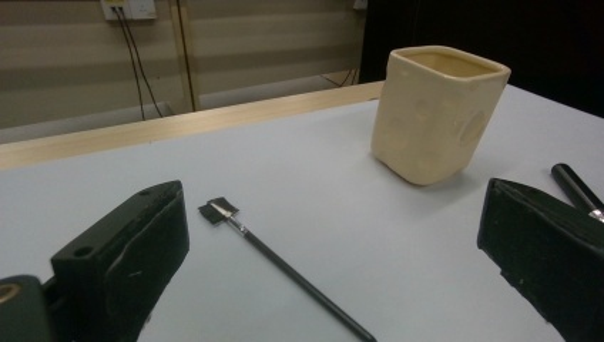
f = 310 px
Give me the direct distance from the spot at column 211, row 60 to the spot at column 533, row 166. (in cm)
133.8 centimeters.
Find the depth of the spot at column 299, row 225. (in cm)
24.5 centimeters.
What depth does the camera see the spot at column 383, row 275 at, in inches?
8.4 inches.
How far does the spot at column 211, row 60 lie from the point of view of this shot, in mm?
1390 millimeters.
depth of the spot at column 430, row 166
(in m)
0.274 meters.
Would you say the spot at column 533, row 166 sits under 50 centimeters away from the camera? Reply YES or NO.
YES.
